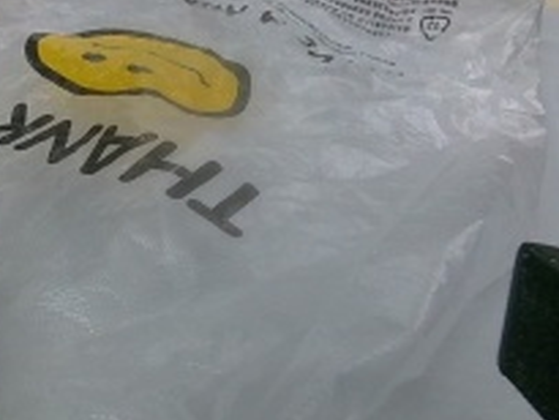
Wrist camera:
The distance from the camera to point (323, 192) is 24 centimeters.
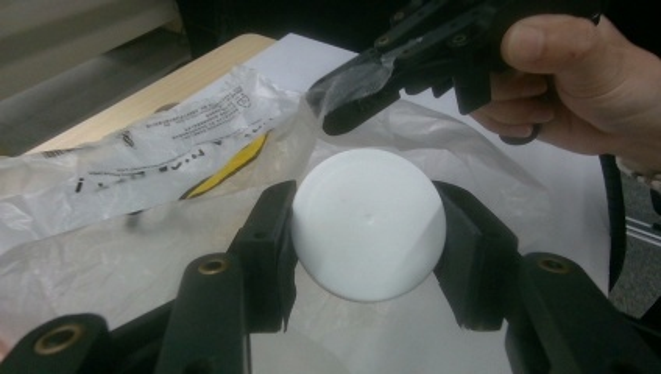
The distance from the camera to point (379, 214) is 8 centimeters.
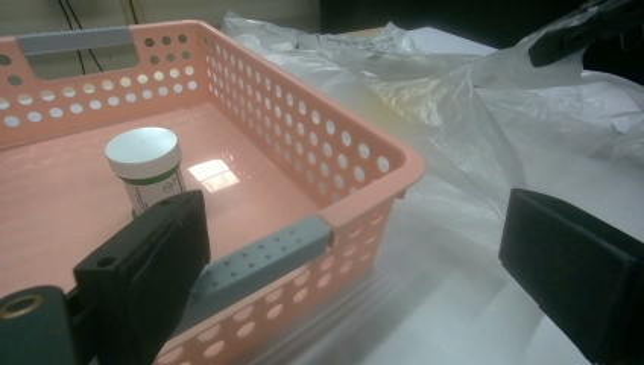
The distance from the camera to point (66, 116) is 29 centimeters.
